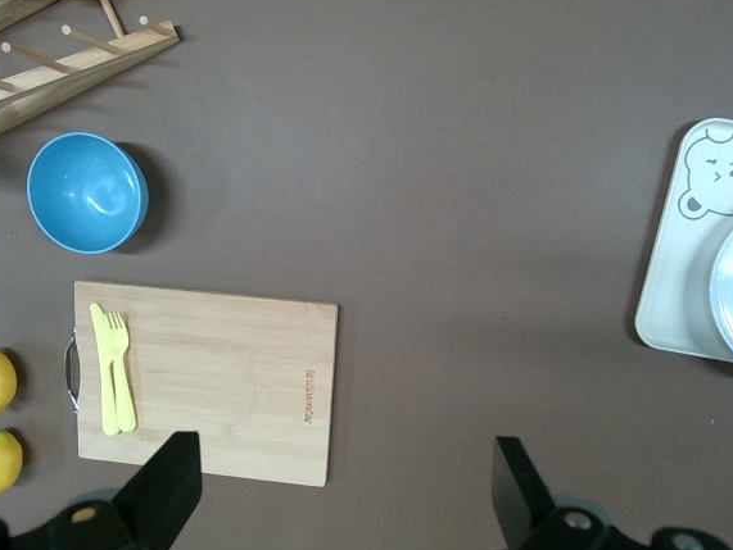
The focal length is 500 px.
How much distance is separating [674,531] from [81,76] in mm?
662

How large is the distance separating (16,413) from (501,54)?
76.6 cm

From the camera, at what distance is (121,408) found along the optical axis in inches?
25.01

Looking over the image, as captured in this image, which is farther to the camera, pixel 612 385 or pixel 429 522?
pixel 429 522

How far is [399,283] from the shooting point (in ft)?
1.968

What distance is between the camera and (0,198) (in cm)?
62.9

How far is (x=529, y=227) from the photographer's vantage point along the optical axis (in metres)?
0.577

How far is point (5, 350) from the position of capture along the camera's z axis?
659 millimetres

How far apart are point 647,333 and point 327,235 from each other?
39.6 cm

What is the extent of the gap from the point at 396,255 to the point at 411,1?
28.6cm

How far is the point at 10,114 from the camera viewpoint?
592 mm

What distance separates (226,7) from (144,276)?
0.335m

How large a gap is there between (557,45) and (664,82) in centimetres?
12.5

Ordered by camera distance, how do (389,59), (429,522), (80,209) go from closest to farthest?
(389,59)
(80,209)
(429,522)

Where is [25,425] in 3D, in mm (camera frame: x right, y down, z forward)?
(-458, 202, 673)

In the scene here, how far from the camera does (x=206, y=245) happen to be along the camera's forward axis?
2.013 feet

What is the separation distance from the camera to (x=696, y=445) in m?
0.596

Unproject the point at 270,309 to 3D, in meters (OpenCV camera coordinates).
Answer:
(-0.116, 0.042, 0.605)

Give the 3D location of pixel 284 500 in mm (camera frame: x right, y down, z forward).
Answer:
(-108, 298, 656)

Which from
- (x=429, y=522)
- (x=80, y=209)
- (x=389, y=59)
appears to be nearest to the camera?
(x=389, y=59)

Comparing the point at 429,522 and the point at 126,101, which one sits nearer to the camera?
the point at 126,101

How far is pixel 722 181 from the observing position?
1.792 feet
